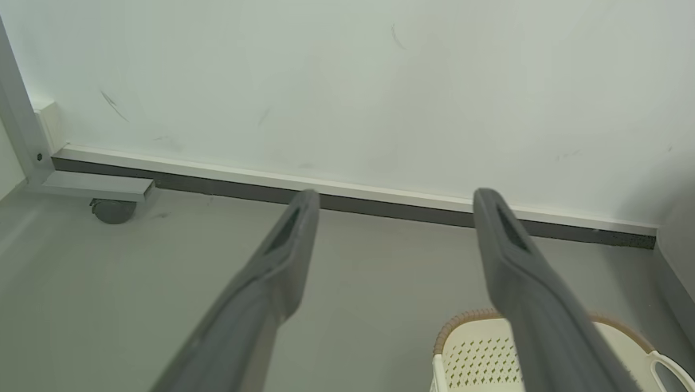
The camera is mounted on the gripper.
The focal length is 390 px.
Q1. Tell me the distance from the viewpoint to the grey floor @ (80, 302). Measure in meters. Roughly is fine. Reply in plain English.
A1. The distance from the camera to the grey floor @ (80, 302) is 0.63 m.

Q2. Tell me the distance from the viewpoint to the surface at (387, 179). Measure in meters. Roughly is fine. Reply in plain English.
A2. The distance from the camera to the surface at (387, 179) is 0.79 m.

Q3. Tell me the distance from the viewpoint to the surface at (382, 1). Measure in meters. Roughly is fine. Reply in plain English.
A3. The distance from the camera to the surface at (382, 1) is 0.59 m.

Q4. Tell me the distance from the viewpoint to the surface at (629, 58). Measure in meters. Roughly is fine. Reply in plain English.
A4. The distance from the camera to the surface at (629, 58) is 0.60 m.

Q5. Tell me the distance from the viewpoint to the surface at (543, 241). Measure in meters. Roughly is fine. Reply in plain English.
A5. The distance from the camera to the surface at (543, 241) is 0.83 m.

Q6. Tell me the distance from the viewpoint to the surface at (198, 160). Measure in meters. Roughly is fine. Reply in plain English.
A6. The distance from the camera to the surface at (198, 160) is 0.79 m.

